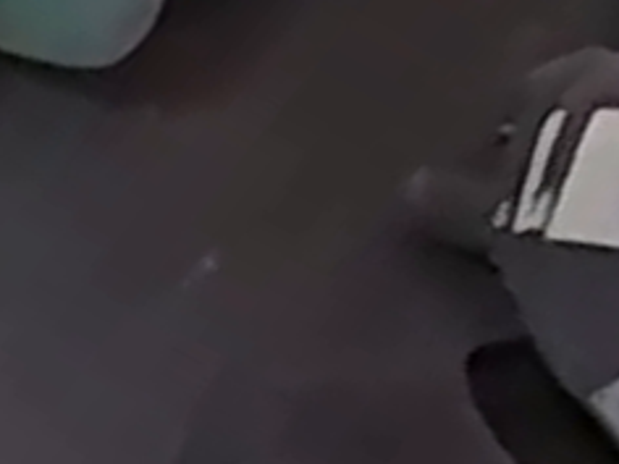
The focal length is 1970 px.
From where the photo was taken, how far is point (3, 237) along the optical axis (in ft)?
1.888

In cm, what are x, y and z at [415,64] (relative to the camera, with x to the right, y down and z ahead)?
(3.7, -5.8, 68.5)

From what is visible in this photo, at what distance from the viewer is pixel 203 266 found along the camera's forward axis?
59.2 centimetres

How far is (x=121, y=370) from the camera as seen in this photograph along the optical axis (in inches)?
21.10

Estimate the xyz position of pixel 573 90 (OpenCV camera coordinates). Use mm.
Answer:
(80, -43, 603)

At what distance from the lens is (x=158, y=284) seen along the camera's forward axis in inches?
22.39

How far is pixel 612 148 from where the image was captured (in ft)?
1.898

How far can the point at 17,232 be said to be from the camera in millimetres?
578

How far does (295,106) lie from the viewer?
692mm

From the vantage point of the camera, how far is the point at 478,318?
563 mm

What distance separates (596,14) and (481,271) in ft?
0.466

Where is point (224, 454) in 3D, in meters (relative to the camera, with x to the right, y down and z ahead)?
(-0.022, 0.058, 0.518)

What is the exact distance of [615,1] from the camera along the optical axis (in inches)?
27.03

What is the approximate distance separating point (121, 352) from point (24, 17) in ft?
0.494
